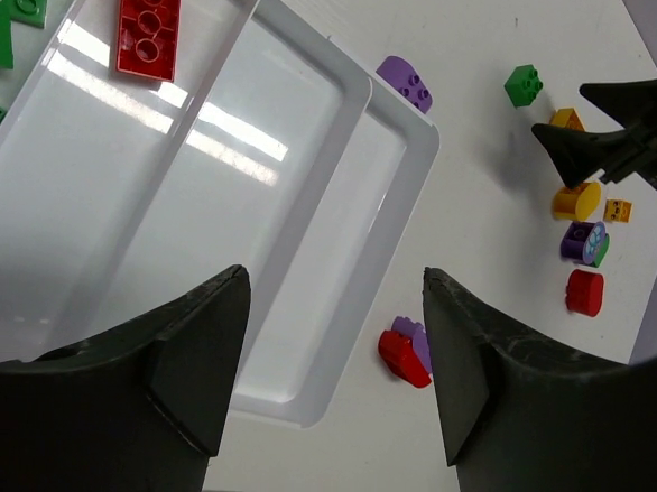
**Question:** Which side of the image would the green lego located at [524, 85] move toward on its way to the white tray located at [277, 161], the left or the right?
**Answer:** Left.

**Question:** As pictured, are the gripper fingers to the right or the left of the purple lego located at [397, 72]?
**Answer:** Left.

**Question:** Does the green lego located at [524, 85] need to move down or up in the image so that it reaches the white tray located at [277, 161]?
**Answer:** Down.

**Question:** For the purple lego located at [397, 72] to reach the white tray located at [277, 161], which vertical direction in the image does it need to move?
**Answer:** Down.

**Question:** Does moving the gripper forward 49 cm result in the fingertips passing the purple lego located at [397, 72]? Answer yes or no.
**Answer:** Yes.

